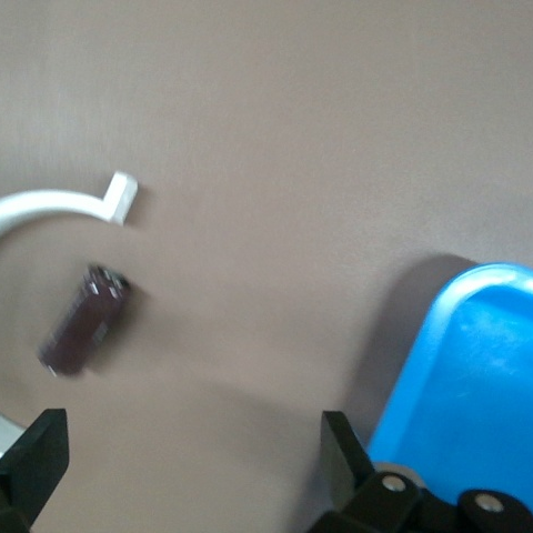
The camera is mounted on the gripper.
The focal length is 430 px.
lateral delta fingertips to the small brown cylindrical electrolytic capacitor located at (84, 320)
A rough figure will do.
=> 7 centimetres left
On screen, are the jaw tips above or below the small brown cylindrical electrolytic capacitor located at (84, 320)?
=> below
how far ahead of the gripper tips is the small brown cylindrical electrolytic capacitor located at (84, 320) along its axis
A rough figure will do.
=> about 8 centimetres
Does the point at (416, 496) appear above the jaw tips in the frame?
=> no
